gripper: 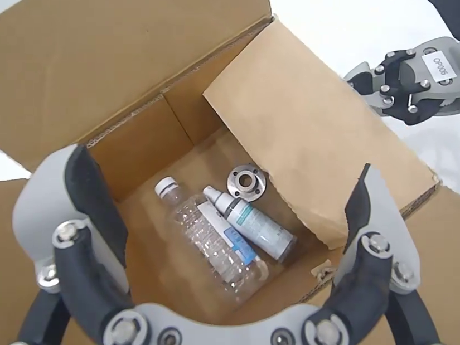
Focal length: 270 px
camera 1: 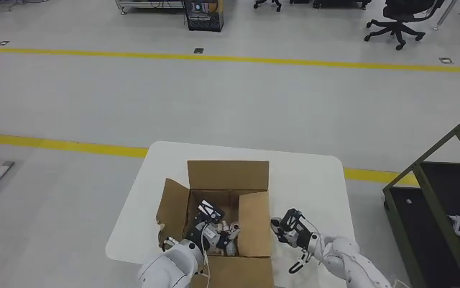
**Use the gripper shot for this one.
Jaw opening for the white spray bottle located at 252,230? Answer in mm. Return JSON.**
{"answer_mm": 36}

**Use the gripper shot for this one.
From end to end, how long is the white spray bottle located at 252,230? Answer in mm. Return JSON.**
{"answer_mm": 133}

